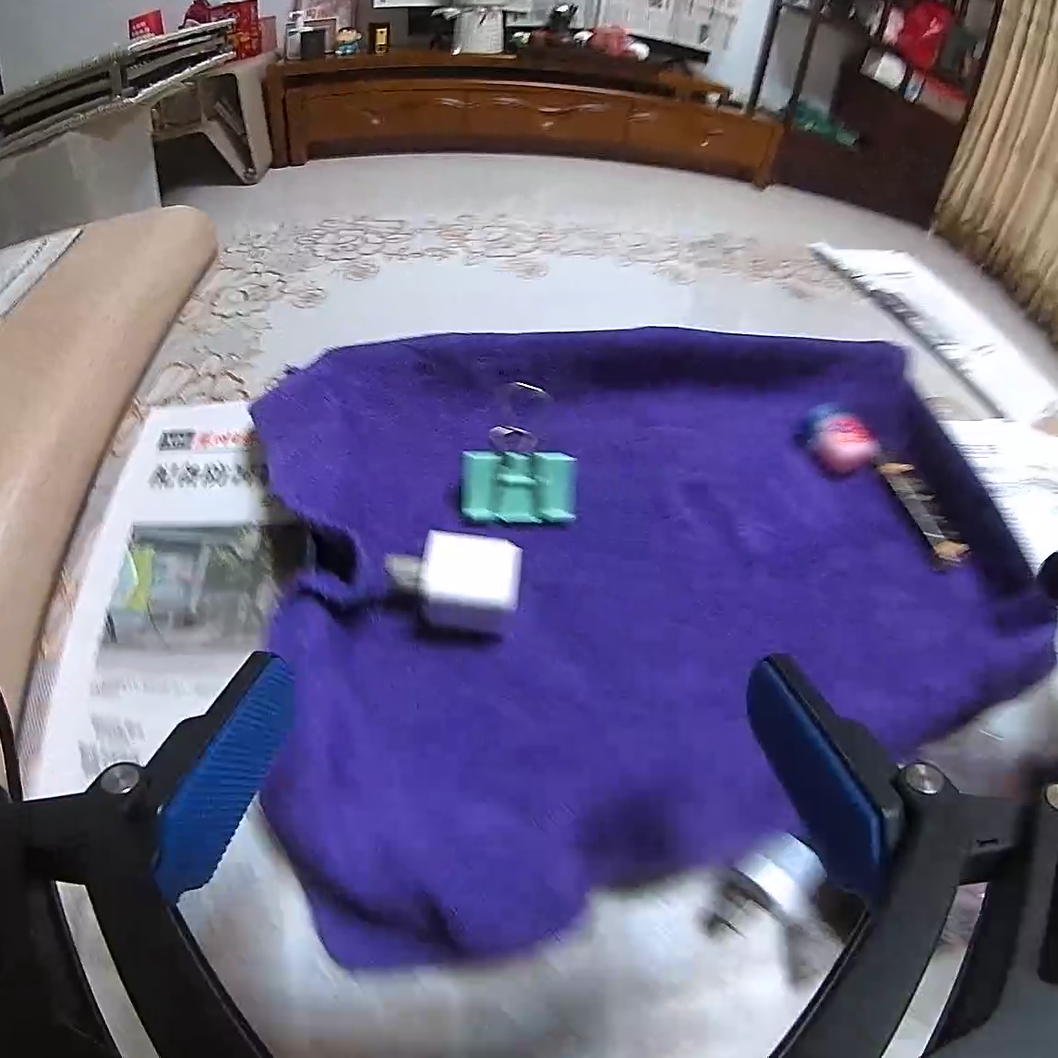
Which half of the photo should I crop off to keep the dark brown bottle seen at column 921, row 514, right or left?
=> left
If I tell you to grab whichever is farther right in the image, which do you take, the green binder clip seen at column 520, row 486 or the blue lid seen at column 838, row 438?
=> the blue lid
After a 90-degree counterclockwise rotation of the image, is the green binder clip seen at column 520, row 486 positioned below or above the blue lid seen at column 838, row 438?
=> below
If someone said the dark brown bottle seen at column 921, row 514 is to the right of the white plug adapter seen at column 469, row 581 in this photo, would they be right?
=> yes
